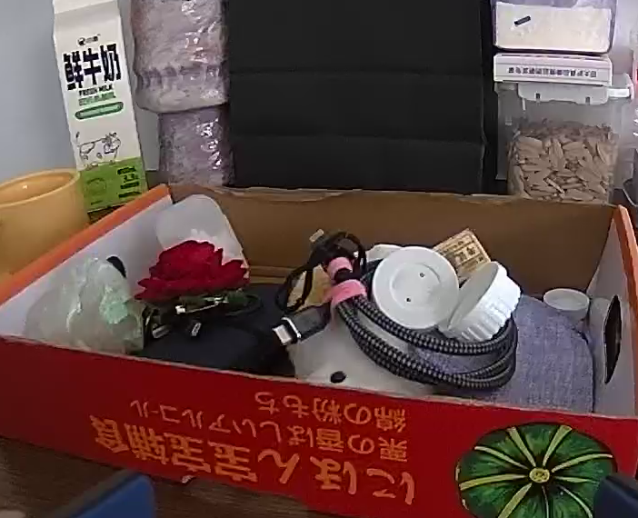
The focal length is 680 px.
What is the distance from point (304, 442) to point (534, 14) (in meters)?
0.41

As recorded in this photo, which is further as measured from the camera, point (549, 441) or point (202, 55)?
point (202, 55)

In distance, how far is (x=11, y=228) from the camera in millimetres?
492

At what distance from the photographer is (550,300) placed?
0.41 metres

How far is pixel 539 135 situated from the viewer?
0.56 metres

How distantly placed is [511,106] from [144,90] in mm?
370

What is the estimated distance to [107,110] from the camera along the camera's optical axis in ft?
2.17

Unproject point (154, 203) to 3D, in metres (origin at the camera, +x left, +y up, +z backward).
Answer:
(0.119, 0.041, -0.480)

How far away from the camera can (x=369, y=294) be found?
308 millimetres

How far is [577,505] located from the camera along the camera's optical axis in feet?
0.73

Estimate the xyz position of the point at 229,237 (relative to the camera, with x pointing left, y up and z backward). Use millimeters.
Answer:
(55, 13, -412)

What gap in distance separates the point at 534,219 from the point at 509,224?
1.7 cm

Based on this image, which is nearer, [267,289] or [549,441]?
[549,441]

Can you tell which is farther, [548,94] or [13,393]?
[548,94]

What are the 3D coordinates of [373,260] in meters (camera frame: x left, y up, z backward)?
(-0.026, -0.001, -0.321)

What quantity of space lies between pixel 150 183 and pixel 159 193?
1.111 ft

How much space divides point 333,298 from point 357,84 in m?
0.36

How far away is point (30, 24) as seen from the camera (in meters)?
0.84

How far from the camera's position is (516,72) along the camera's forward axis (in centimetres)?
50.9

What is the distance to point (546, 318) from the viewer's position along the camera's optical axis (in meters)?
0.36

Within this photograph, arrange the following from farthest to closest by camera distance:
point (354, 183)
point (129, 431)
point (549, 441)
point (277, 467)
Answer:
point (354, 183) > point (129, 431) > point (277, 467) > point (549, 441)

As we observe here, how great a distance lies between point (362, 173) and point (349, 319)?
14.58 inches

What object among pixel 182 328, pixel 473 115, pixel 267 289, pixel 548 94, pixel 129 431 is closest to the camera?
pixel 129 431
